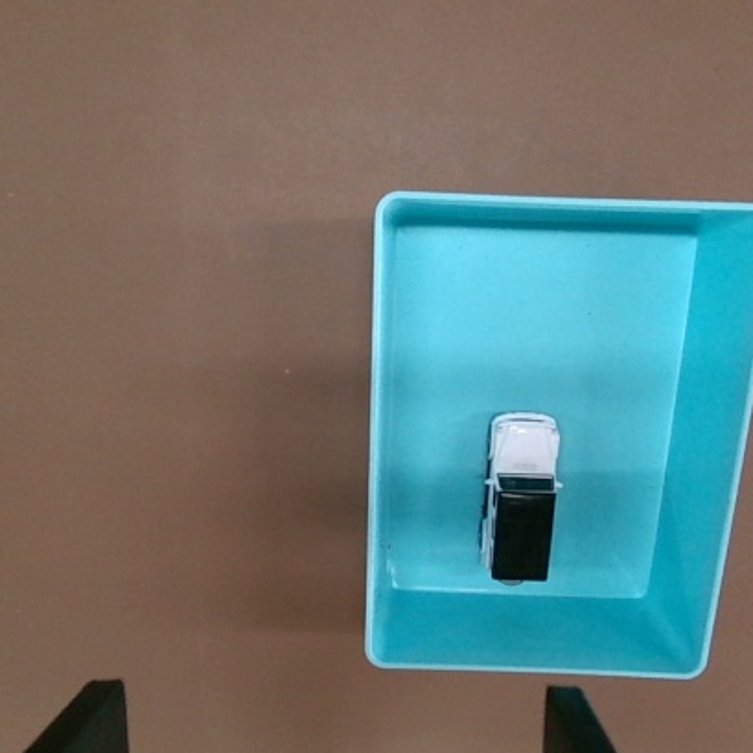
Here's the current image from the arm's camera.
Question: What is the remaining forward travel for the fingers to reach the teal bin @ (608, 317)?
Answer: 0.381 m

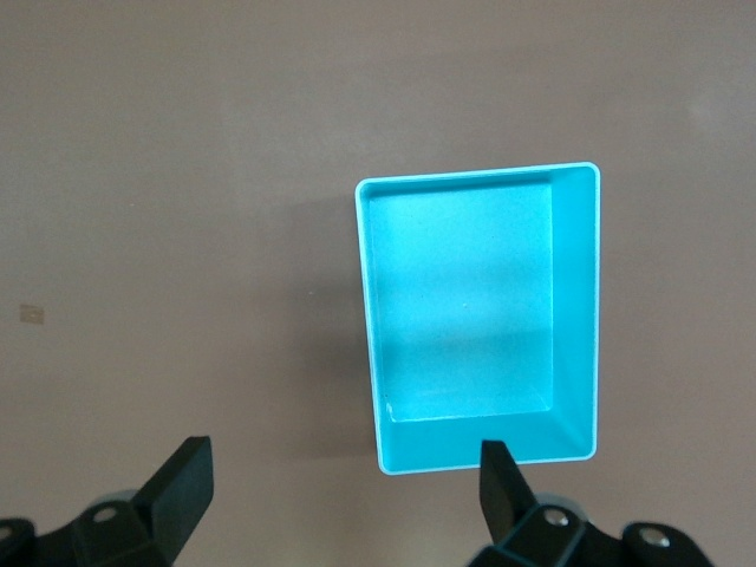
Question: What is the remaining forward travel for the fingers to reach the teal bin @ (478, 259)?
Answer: 0.401 m

